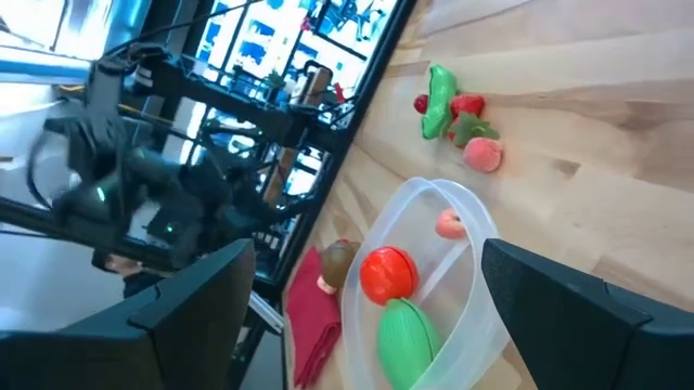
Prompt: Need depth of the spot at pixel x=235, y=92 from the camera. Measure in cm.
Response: About 67.6 cm.

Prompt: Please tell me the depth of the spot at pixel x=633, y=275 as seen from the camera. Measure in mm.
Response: About 180 mm.

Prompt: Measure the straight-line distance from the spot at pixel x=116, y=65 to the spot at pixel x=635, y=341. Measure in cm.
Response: About 66.1 cm.

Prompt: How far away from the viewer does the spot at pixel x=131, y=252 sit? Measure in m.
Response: About 0.687 m.

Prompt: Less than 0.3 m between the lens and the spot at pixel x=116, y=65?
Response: No.

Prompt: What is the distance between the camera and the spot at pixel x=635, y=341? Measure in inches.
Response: About 2.3 in.

